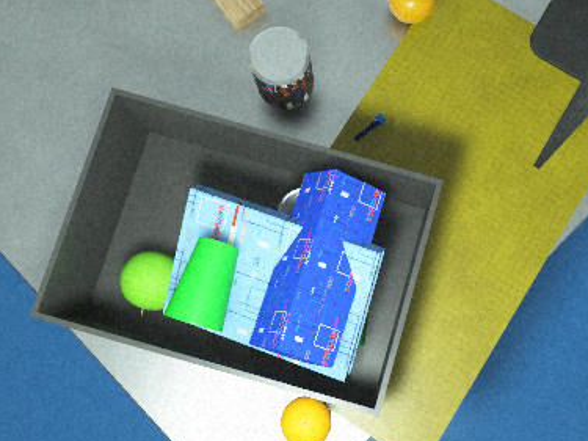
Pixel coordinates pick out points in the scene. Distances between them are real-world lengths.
Kindly provide the distance between point 262,43 and point 253,11. Round it. Just about 12 cm.
Need depth of point 275,142 from the camera. Round it. Estimated at 101 cm.
At what distance from the camera does the can at 281,66 appear? Round it. Looks like 107 cm.
Quick one: depth of point 479,27? Round it. It's about 118 cm away.
Based on this photo, what's the distance between point 479,27 and the can at 281,66? Round it. 29 cm
what is distance between point 275,142 and point 355,382
Round it. Roughly 32 cm in a straight line.
Find out if point 262,43 is farther than 200 cm from the camera No.
